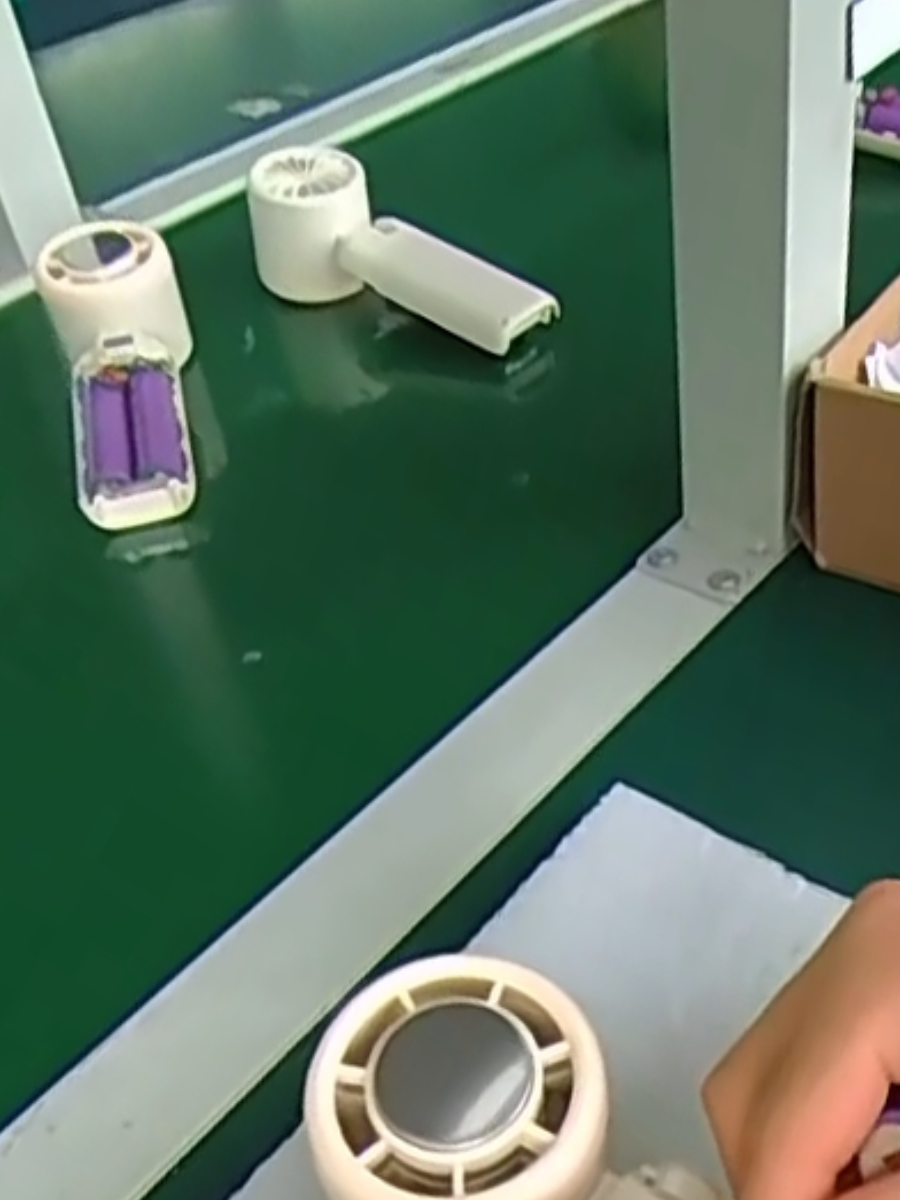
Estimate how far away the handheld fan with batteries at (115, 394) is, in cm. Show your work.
Edge pixels: (95, 222), (154, 526)
Real size ≈ 12.7 cm
Size in the image = √((154 - 95)² + (526 - 222)²) = 310 px
Focal length ≈ 1350 px
Distance from the camera = focal length · real size / size in the image = 1350 · 12.7 / 310 = 55.3 cm
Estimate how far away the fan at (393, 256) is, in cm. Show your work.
Edge pixels: (248, 174), (505, 354)
Real size ≈ 14.4 cm
Size in the image = √((505 - 248)² + (354 - 174)²) = 314 px
Distance from the camera = focal length · real size / size in the image = 1350 · 14.4 / 314 = 61.9 cm
